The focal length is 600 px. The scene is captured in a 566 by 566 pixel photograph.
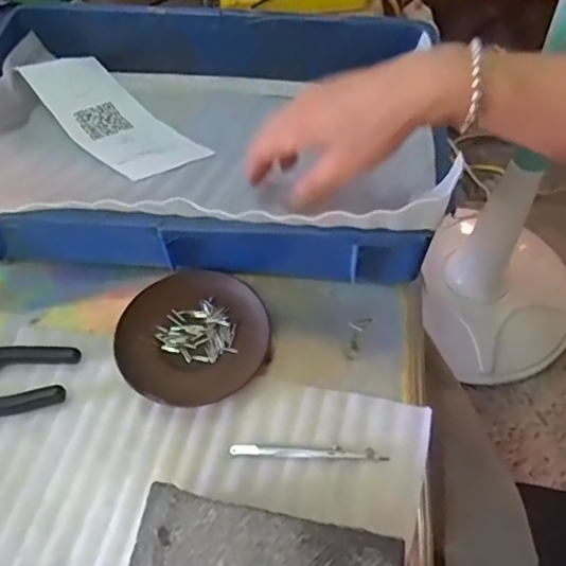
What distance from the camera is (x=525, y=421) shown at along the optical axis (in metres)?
1.003

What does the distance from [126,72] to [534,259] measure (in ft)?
2.738

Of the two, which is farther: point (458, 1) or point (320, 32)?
point (458, 1)

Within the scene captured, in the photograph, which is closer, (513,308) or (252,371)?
(252,371)

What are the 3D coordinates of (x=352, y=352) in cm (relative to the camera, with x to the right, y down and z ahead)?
(5.4, 5.4, 46.9)

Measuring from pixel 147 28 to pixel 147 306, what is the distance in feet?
1.027

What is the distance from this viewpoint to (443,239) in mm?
1110

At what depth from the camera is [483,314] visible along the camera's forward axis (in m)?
1.048

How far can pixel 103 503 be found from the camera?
0.411 metres

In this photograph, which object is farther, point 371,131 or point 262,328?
point 262,328

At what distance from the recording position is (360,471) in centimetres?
41.7

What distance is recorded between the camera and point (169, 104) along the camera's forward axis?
63.6cm

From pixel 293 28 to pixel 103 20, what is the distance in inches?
7.79

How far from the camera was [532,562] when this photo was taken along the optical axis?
0.453 m

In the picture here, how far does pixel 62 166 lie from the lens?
0.530m

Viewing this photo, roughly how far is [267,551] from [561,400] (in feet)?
2.739

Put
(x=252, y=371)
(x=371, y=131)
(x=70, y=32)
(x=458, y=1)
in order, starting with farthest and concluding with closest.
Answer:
1. (x=458, y=1)
2. (x=70, y=32)
3. (x=252, y=371)
4. (x=371, y=131)

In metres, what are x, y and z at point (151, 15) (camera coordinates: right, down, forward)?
(-0.133, -0.270, 0.608)

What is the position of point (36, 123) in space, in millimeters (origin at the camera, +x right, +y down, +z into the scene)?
(-236, -153, 578)

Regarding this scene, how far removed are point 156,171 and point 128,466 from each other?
0.250 meters

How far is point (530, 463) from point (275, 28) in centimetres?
76.5

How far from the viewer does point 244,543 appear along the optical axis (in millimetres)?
342

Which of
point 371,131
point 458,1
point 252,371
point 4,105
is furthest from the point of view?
point 458,1
